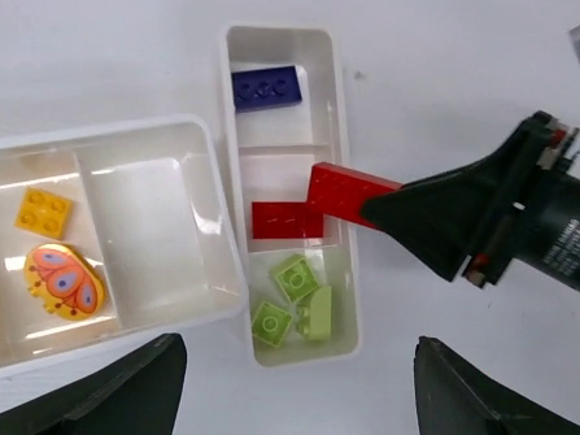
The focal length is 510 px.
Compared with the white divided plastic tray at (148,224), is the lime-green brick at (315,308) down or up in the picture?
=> down
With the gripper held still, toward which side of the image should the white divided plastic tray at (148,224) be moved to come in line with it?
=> right
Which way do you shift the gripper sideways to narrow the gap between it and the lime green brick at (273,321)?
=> left
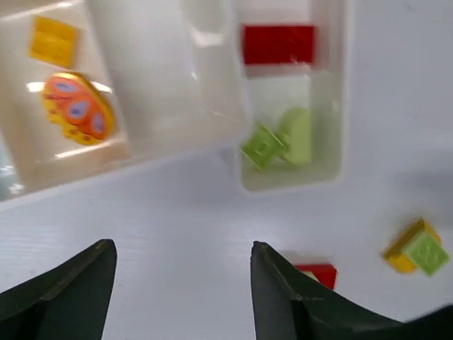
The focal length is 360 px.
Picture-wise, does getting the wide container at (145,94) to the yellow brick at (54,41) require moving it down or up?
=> up
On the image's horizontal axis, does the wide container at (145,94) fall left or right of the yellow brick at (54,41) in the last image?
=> right
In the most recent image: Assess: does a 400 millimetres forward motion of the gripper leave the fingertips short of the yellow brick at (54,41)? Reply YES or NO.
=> NO
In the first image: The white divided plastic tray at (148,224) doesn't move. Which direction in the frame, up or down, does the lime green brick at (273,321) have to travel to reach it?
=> up
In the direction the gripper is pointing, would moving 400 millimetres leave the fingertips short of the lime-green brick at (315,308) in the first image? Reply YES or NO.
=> NO
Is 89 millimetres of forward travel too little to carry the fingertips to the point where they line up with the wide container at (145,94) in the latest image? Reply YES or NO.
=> YES
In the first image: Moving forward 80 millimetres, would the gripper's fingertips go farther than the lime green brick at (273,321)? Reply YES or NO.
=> NO
